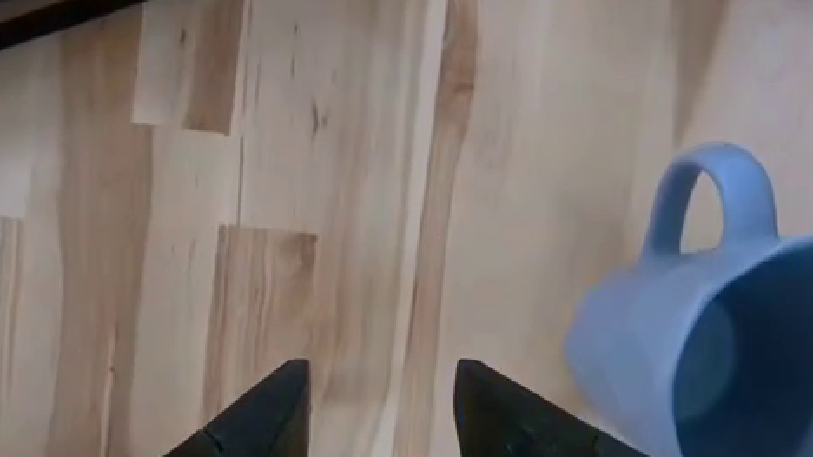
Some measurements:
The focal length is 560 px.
For alignment with the grey-blue mug, would you move the gripper left or right?
=> right
Give me the range from the camera to the grey-blue mug. Measure in centimeters. Number only.
=> 23.3
